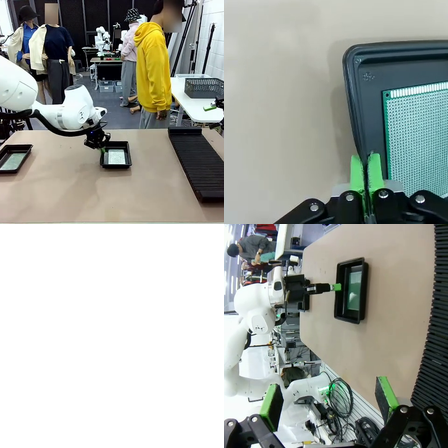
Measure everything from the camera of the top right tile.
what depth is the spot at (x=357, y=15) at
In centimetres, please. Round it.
The spot at (x=357, y=15) sits about 16 centimetres away.
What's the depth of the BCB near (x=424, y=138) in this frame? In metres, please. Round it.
Around 0.17 metres.
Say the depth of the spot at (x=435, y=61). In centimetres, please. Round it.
Estimated at 16 centimetres.
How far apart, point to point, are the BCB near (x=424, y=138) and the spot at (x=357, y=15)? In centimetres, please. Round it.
About 11 centimetres.
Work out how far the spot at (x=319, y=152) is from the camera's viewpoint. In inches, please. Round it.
7 inches.
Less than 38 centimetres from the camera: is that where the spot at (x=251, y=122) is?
yes
